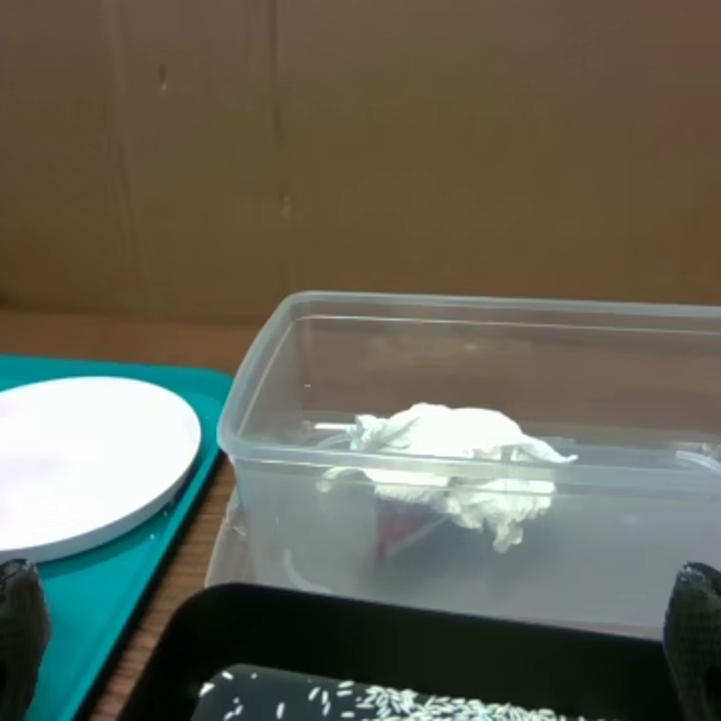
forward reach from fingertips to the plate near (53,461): 28.3 centimetres
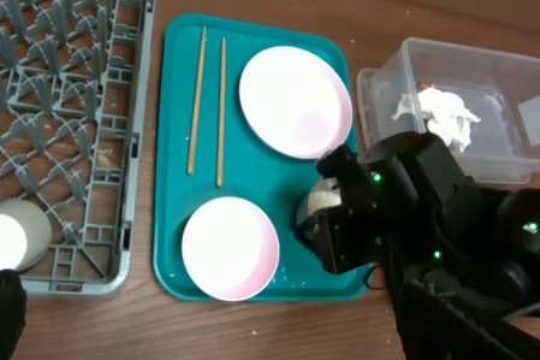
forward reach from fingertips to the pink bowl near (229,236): 31.8 centimetres
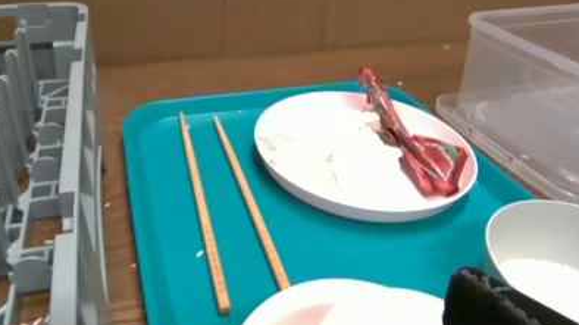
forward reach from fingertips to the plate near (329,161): 28.5 centimetres
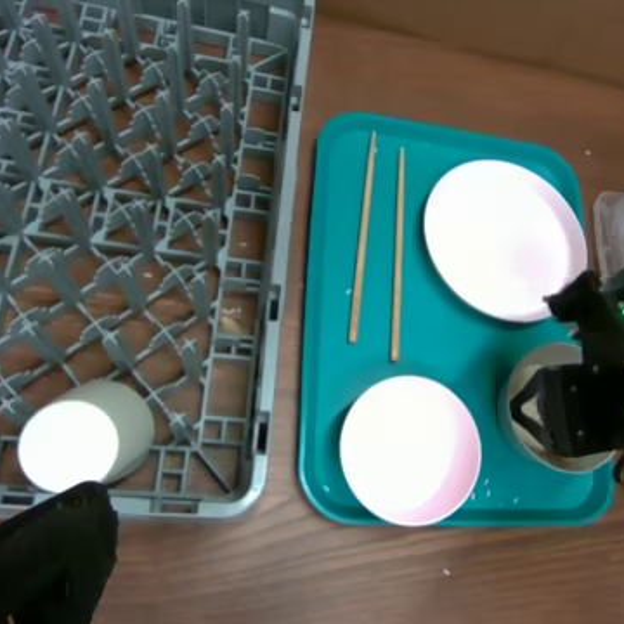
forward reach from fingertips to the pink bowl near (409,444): 31.2 centimetres
